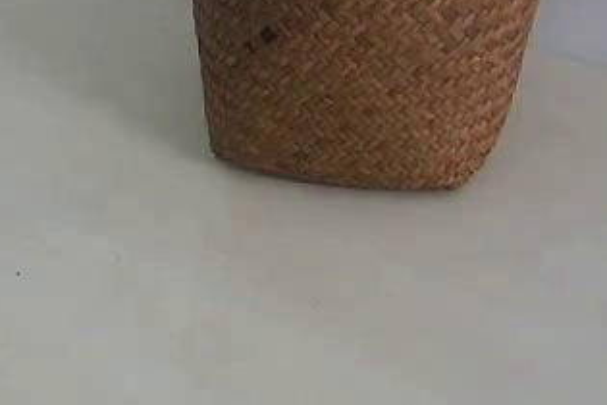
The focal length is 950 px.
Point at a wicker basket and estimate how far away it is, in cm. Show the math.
Position in the image: (363, 22)
Edge pixels: (199, 42), (525, 42)
Apparent size = 525 - 199 = 326 px
Actual size: about 18.5 cm
Depth = focal length * actual size / apparent size = 950 * 18.5 / 326 = 53.9 cm
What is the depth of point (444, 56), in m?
0.51
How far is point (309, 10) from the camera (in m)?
0.50
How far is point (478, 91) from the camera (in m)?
0.54
